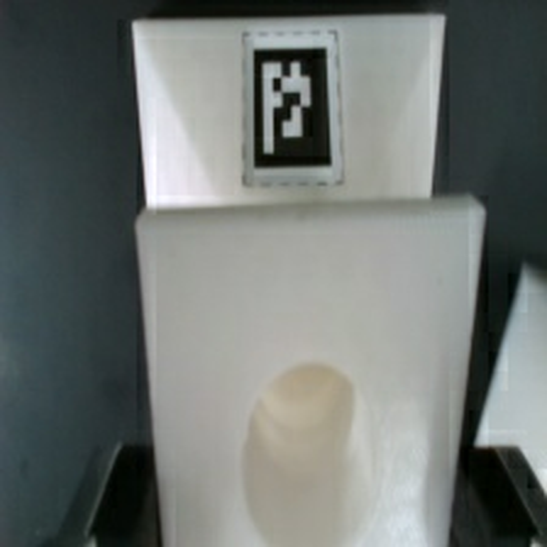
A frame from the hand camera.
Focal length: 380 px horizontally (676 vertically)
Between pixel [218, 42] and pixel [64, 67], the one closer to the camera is pixel [218, 42].
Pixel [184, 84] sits 8.6 cm from the camera.
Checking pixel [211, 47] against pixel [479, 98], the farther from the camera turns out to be pixel [479, 98].
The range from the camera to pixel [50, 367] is 13.5 cm.
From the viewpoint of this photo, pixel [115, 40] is 11.4 cm away.
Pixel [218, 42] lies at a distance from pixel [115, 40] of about 4.6 cm.
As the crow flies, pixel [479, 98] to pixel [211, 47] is 8.7 cm.
